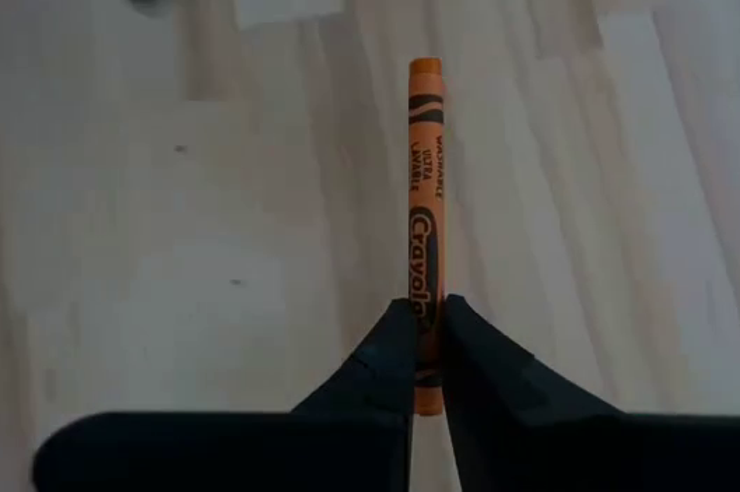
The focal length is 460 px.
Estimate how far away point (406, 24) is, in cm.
17.5
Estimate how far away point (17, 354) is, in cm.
15.5
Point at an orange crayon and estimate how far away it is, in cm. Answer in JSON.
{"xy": [424, 185], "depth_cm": 10.3}
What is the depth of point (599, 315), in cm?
16.4
